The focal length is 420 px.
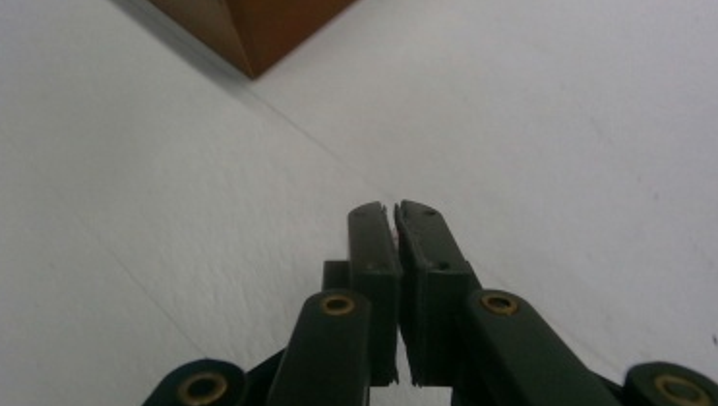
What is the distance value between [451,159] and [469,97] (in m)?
0.034

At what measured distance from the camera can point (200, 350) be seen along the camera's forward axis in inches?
5.90

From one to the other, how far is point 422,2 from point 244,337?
0.603 feet

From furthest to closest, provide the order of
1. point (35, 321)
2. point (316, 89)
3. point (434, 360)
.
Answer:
point (316, 89), point (35, 321), point (434, 360)

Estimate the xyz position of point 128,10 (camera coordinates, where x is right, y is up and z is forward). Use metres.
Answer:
(-0.123, 0.103, 0.225)

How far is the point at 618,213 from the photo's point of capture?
0.552 ft

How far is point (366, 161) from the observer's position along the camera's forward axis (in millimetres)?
181

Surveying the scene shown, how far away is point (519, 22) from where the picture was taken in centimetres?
21.3

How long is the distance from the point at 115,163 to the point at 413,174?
131 mm

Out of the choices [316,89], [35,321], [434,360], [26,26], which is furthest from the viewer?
[26,26]

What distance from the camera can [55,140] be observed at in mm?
191

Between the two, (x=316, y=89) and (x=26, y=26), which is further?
(x=26, y=26)

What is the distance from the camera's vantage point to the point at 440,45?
0.208 m

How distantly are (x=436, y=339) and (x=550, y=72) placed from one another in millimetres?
169

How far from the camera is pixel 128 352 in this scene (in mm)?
151

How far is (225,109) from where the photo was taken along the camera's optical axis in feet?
0.640

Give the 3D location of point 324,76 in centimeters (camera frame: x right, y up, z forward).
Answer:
(-1.7, 6.0, 20.1)

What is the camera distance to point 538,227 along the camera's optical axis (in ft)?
0.547

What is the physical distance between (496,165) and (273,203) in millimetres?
95

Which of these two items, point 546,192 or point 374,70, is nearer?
point 546,192

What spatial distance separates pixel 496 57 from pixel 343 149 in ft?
0.291

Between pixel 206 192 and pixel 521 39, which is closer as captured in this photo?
pixel 206 192

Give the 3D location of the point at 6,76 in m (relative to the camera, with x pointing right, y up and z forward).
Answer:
(-0.177, 0.064, 0.209)
